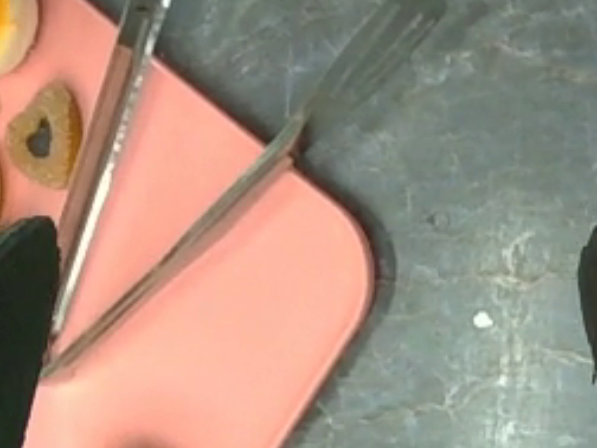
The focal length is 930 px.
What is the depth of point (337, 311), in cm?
37.7
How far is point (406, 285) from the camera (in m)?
0.367
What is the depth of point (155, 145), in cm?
43.8
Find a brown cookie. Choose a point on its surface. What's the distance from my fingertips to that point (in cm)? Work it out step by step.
Where the fingertips would meet: at (314, 243), depth ≈ 14.9 cm
Brown cookie: at (43, 131), depth ≈ 46.5 cm
Forward = object depth - fingertip depth = 46.5 - 14.9 = 31.6 cm
Right of the fingertips ≈ -14.0 cm
Down from the fingertips ≈ -1.9 cm
Total distance = √(forward² + right² + down²) = √(31.6² + (-14.0)² + (-1.9)²) = 34.6 cm
